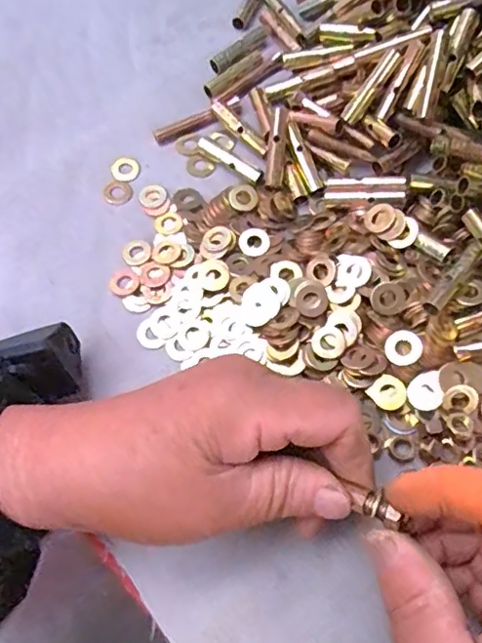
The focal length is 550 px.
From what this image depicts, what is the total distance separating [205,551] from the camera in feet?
0.79

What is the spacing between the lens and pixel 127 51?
0.35 m

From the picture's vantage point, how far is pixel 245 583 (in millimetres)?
236

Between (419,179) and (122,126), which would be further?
(122,126)

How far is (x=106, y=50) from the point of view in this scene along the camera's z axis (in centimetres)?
35.1

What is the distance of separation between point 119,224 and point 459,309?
0.19 metres

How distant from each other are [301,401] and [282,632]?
0.344 ft

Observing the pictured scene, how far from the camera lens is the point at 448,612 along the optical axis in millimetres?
179

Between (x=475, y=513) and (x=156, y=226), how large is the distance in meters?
0.22

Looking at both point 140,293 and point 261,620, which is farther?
point 140,293

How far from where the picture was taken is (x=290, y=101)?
1.120 feet

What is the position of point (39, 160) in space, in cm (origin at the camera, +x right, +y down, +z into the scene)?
(-11.8, -9.4, 32.7)

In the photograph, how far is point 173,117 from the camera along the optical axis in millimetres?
345

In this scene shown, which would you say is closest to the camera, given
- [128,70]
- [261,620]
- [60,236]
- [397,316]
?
[261,620]

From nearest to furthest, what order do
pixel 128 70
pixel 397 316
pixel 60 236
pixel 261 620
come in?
pixel 261 620 → pixel 397 316 → pixel 60 236 → pixel 128 70

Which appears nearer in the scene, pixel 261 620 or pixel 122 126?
pixel 261 620

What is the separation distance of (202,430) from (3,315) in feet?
0.50

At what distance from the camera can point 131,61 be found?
35.2 centimetres

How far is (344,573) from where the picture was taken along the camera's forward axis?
0.780 feet

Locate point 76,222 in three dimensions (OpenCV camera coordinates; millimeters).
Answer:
(-93, -56, 316)

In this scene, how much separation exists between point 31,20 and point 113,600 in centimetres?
38.5

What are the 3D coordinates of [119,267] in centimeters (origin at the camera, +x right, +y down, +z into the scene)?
(-6.7, -2.9, 30.5)

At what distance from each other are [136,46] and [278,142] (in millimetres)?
123
